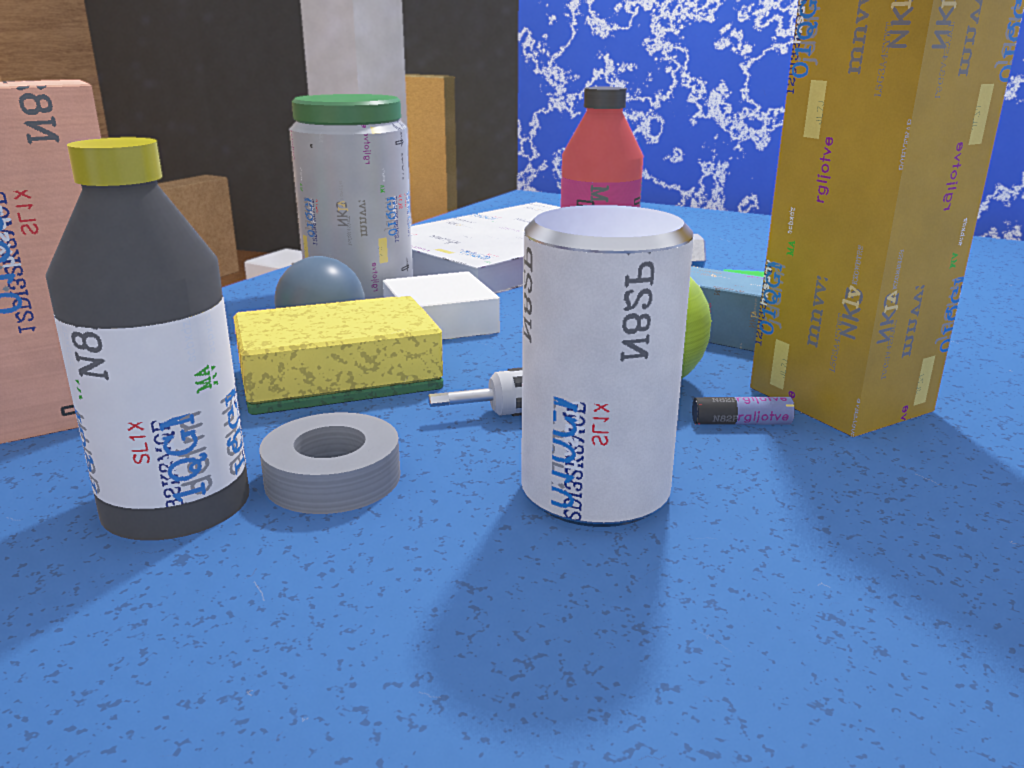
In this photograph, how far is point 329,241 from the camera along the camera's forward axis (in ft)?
1.92

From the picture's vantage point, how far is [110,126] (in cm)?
416.1

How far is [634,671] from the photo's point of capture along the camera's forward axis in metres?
0.27

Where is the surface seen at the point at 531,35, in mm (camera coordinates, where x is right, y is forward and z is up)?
(23, 1009, 420)

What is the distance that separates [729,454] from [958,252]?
15.2 centimetres

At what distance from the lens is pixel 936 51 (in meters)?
0.36

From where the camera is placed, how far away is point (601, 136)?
0.59 meters

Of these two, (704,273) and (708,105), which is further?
(708,105)

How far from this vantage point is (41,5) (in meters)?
3.73

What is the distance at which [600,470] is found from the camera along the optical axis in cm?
33.3

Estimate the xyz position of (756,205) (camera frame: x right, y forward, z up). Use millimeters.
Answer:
(278, 951, 203)

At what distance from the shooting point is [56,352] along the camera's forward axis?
41.4cm

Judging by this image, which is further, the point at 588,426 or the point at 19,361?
the point at 19,361

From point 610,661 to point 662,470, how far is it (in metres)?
0.10

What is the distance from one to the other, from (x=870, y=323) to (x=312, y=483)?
27.0cm

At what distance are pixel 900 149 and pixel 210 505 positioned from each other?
13.16 inches

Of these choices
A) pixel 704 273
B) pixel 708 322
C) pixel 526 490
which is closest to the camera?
pixel 526 490
